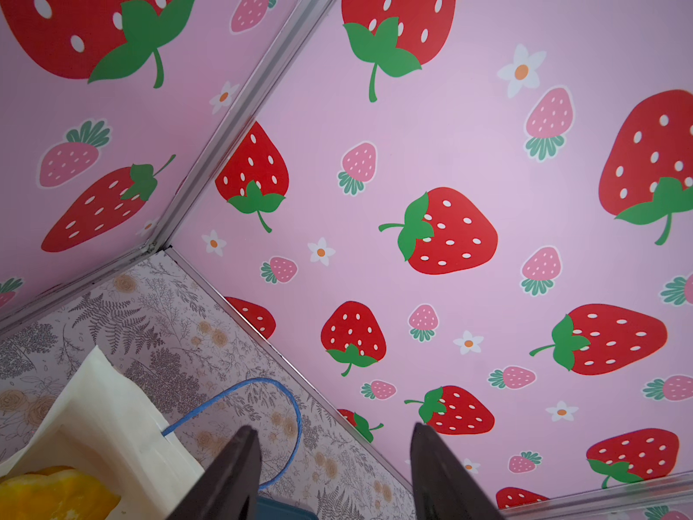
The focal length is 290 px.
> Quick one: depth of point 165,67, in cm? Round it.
I'd estimate 34 centimetres.
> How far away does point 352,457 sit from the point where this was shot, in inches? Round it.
Estimated at 29 inches.
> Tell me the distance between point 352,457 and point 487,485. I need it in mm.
Looks like 385 millimetres.
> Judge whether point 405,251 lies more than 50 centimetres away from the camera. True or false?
True
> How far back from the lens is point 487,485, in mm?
The camera is 783 millimetres from point 487,485.
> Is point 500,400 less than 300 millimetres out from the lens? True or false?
False
